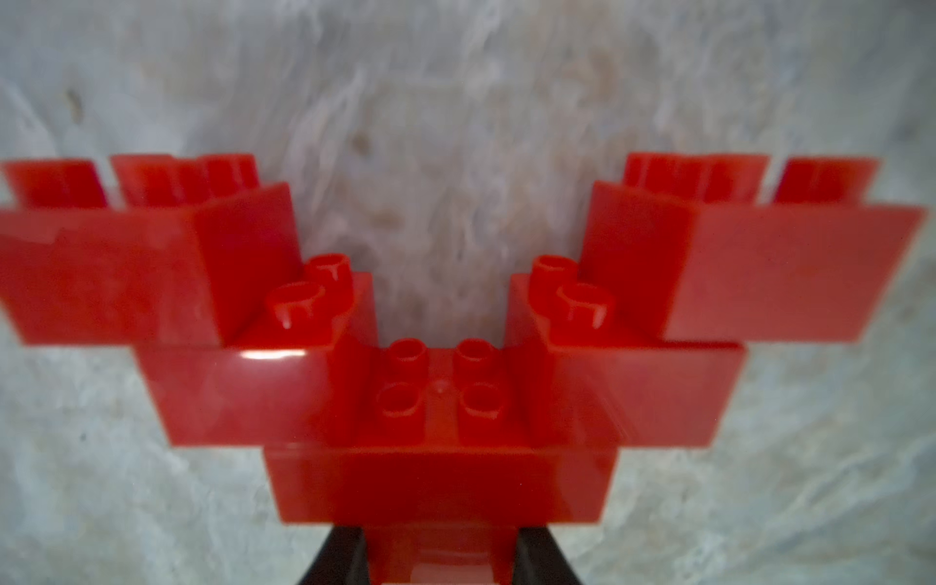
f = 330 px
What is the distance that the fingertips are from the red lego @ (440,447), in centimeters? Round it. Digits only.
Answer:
4
